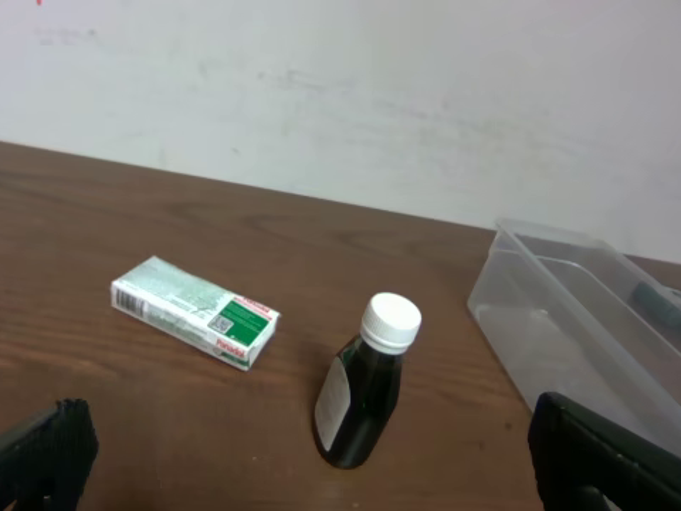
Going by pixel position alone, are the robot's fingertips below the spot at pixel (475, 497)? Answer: No
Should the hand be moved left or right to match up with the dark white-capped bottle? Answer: Right
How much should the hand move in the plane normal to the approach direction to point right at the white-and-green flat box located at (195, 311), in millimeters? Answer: Left by 77 mm / down by 113 mm
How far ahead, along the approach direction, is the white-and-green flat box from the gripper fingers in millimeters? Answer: 215 mm
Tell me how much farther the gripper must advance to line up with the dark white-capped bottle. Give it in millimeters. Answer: 130 mm
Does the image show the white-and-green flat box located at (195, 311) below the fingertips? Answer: No
